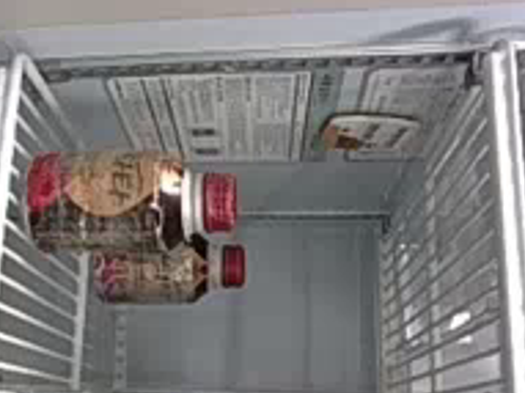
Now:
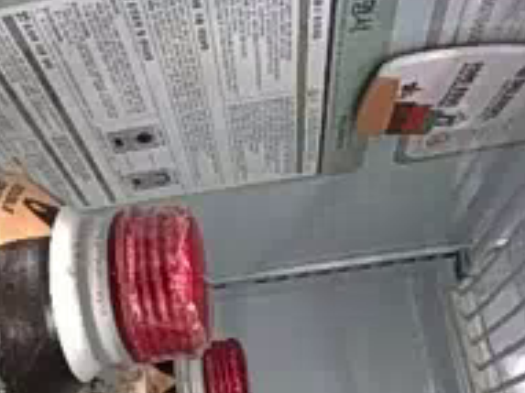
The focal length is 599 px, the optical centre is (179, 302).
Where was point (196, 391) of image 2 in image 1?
[216, 270]
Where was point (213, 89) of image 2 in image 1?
[249, 116]
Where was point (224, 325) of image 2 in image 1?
[237, 236]
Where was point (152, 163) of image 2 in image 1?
[211, 144]
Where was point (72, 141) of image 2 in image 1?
[172, 129]
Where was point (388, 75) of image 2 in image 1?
[335, 123]
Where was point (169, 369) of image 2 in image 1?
[204, 255]
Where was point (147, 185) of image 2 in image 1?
[206, 154]
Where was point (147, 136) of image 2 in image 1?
[210, 131]
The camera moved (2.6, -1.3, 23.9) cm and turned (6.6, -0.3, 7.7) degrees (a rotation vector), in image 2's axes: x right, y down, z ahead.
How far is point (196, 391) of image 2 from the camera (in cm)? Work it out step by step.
Same point in image 1: (216, 270)
Lens distortion: small
Without the rotation = (216, 270) rotated by (-6.6, 0.3, -7.7) degrees = (219, 334)
Shift in y = 334 - 391 = -57 px
Pixels from centre = 334 - 302 = 32 px
Depth = (focal length * move down - pixels from centre * move ahead) / shift = (599 * (-1.3) - 32 * 23.9) / (-57) = (-778.7 - 764.8) / (-57) = -1543.5 / (-57) = 27.1 cm
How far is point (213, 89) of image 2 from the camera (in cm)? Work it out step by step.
Same point in image 1: (249, 116)
Lens distortion: small
Without the rotation = (249, 116) rotated by (-6.6, 0.3, -7.7) degrees = (230, 181)
Shift in y = 181 - 89 = 92 px
Pixels from centre = 181 - 302 = -121 px
Depth = (focal length * move down - pixels from centre * move ahead) / shift = (599 * (-1.3) - (-121) * 23.9) / 92 = (-778.7 - (-2891.9)) / 92 = 2113.2 / 92 = 23.0 cm
